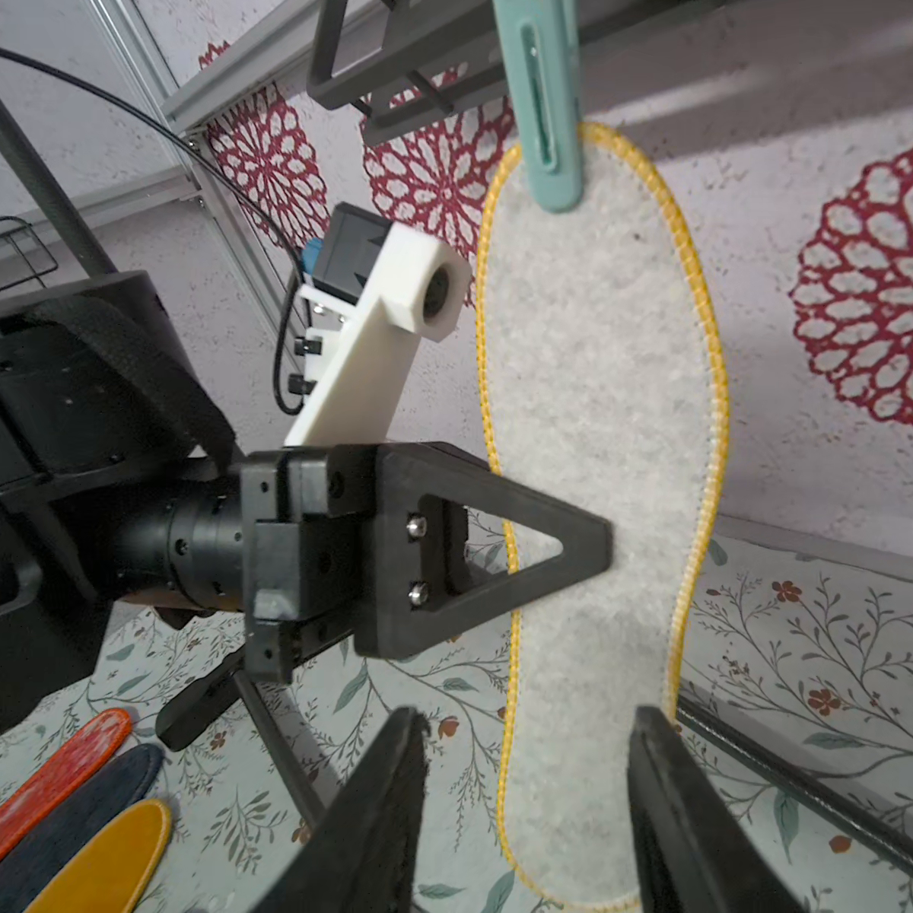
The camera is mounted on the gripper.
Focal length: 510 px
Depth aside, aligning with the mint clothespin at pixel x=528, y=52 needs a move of 1 millimetre to the left and 110 millimetres up.
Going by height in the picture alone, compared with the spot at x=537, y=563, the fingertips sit lower.
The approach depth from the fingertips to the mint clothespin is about 71 millimetres.
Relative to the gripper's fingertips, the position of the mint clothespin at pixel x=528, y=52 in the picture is higher.
